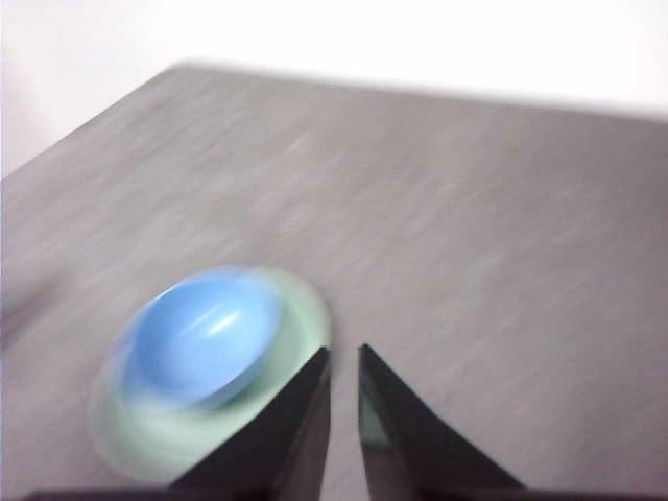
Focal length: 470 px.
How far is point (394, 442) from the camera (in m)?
0.078
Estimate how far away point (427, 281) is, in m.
0.504
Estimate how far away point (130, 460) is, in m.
0.405
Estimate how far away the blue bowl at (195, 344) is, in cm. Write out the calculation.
Physical size ≈ 13.3 cm
Edges: (123, 338), (271, 338)
Size in the image = 271 - 123 = 148 px
Depth = focal length * physical size / size in the image = 470 * 13.3 / 148 = 42.2 cm
